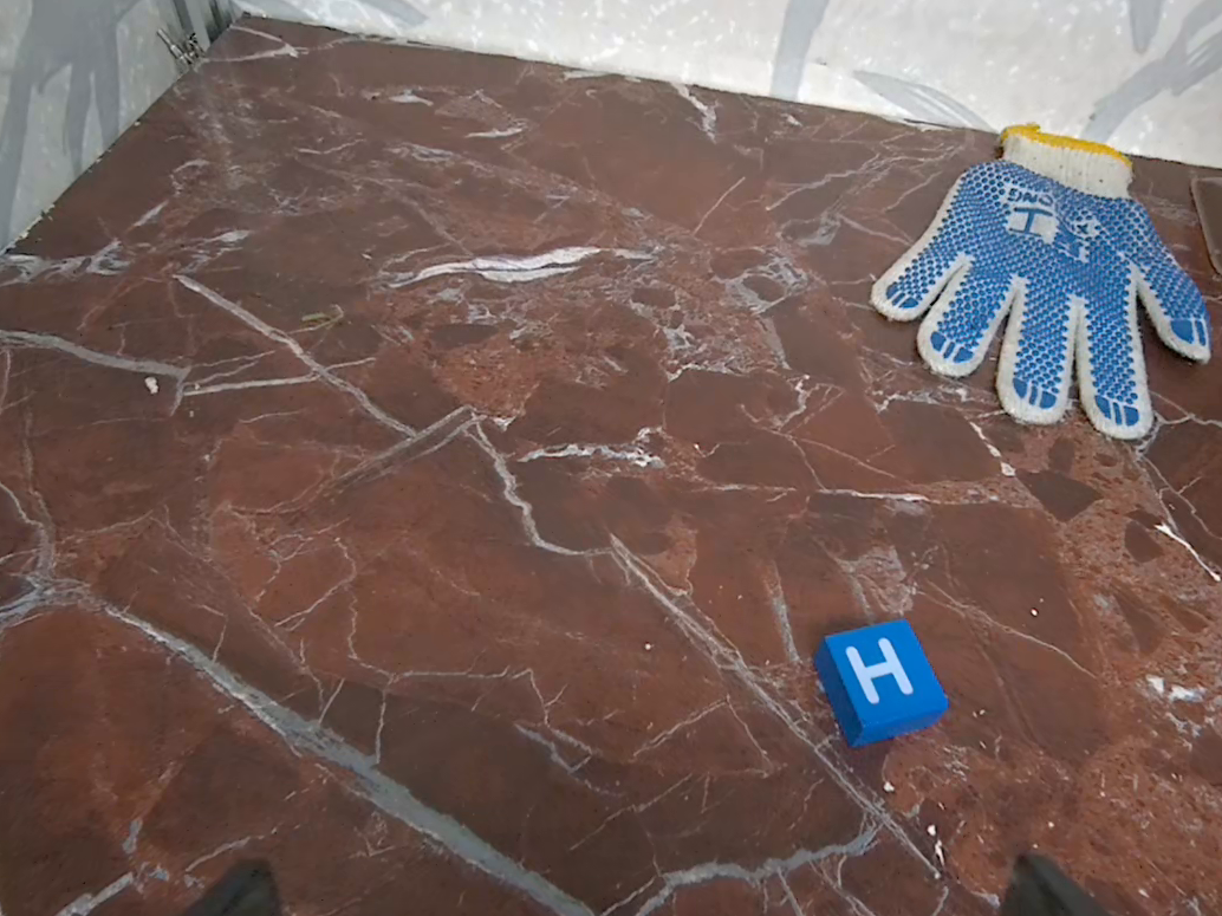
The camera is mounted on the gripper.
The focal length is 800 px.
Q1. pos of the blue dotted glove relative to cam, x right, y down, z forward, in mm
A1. (212, -96, 410)

